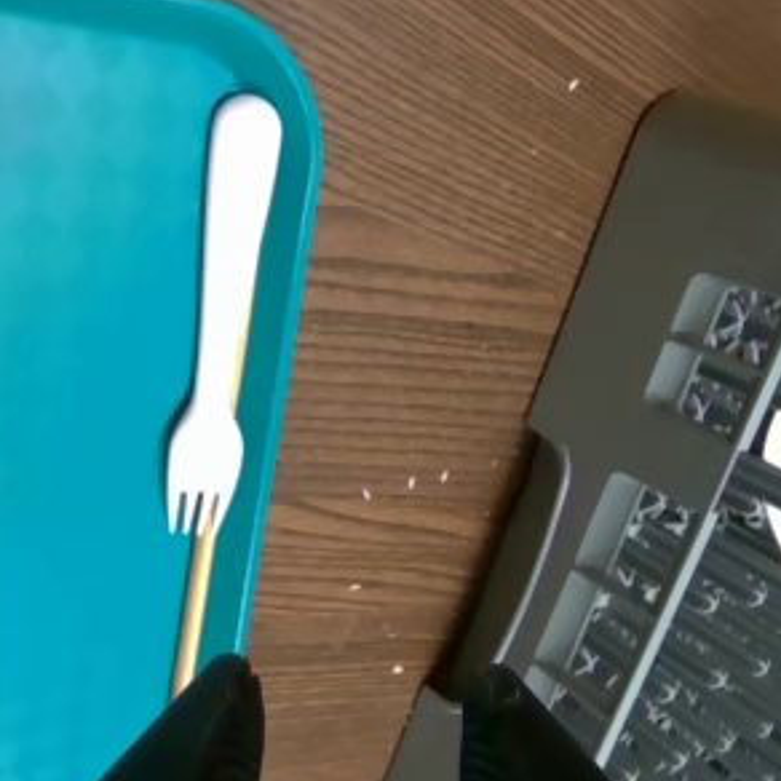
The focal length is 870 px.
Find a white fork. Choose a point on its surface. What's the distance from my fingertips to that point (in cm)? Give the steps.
Where the fingertips would meet: pixel (355, 697), depth ≈ 9.5 cm
White fork: pixel (204, 469), depth ≈ 30.8 cm
Forward = object depth − fingertip depth = 30.8 − 9.5 = 21.3 cm
Right of the fingertips ≈ -5.6 cm
Down from the fingertips ≈ -0.6 cm
Distance = √(forward² + right² + down²) = √(21.3² + (-5.6)² + (-0.6)²) = 22.0 cm
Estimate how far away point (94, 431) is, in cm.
29.1
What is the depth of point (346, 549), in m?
0.391
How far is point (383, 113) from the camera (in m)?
0.316
